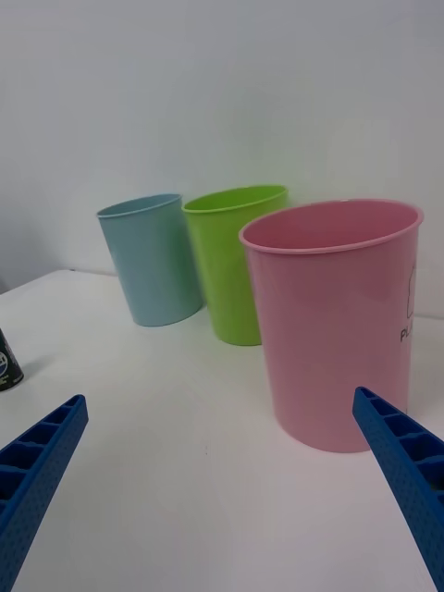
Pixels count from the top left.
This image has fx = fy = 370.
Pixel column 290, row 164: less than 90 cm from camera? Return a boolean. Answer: True
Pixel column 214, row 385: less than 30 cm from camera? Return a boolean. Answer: False
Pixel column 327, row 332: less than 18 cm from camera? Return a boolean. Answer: False
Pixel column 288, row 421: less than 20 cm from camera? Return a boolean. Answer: False
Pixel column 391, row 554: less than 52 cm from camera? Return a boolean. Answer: True
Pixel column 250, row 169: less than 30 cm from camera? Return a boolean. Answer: False
